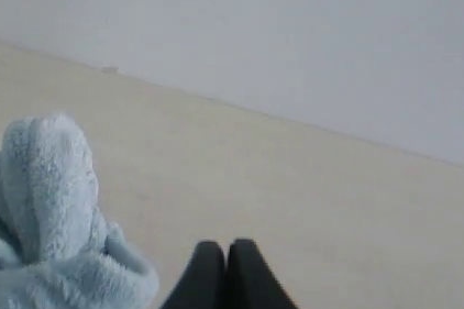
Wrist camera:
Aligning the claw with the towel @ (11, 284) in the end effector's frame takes 9.2 centimetres left and 6.9 centimetres down.
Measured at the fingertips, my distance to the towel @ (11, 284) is 15.0 centimetres.
